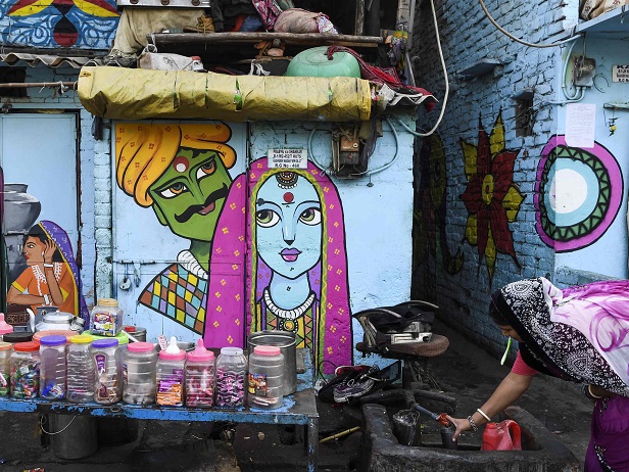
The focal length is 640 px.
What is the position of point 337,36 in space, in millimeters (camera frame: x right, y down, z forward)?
(218, -1985, 6454)

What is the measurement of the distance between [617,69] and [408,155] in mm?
2359

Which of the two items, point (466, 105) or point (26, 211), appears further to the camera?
point (466, 105)

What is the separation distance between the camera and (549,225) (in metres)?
6.92

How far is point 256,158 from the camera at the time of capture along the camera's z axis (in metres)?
6.24

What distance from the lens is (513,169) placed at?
25.0 ft

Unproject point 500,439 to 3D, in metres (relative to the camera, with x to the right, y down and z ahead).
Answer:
(1.16, 1.28, 4.07)

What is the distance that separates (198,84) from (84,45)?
11.3ft

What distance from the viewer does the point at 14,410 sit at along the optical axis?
3312 millimetres

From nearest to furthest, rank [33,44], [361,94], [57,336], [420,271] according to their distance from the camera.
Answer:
[57,336] → [361,94] → [33,44] → [420,271]

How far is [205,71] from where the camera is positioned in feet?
20.6

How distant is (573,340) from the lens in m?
3.61

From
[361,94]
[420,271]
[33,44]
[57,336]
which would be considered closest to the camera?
[57,336]

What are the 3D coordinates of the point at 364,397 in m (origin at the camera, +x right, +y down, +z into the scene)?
(0.43, 1.42, 5.57)

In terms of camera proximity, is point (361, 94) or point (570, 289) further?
point (361, 94)

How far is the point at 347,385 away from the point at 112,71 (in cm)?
353

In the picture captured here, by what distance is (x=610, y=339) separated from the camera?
3.57 m

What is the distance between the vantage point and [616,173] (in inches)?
270

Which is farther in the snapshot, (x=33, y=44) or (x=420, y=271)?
(x=420, y=271)

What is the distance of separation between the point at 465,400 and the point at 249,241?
2473 millimetres

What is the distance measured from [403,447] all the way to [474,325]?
504 centimetres

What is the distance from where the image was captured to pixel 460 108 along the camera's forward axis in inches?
363

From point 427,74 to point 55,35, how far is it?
5681mm
